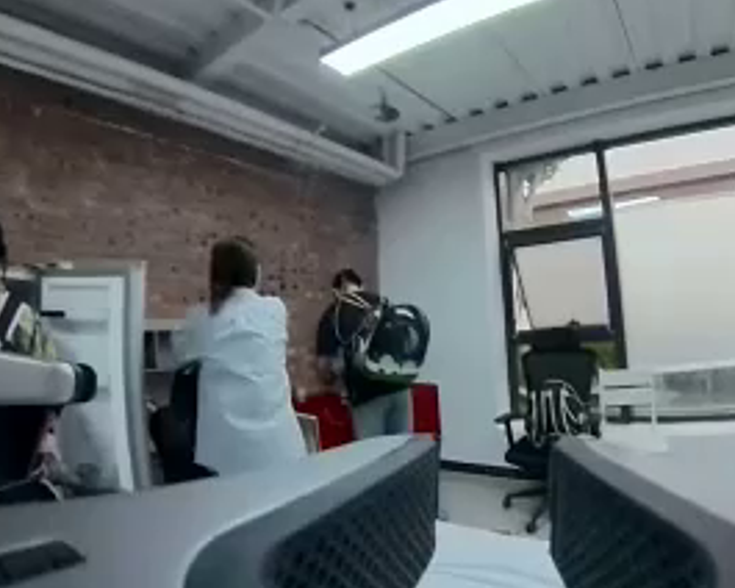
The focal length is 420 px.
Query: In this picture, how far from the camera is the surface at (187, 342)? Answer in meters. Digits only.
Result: 1.49
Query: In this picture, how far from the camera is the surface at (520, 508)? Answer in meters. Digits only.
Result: 2.53
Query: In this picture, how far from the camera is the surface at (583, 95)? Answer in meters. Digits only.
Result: 2.52
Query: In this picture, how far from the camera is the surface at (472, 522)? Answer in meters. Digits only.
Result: 2.47
